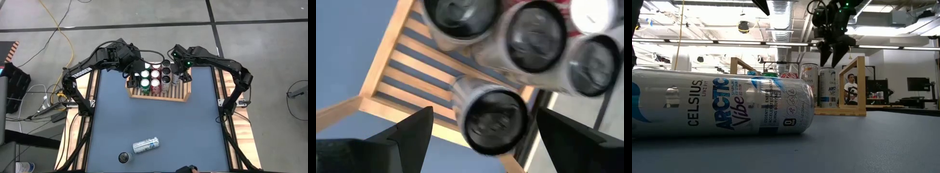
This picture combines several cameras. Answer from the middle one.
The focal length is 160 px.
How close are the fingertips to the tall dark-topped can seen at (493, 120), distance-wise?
0.5in
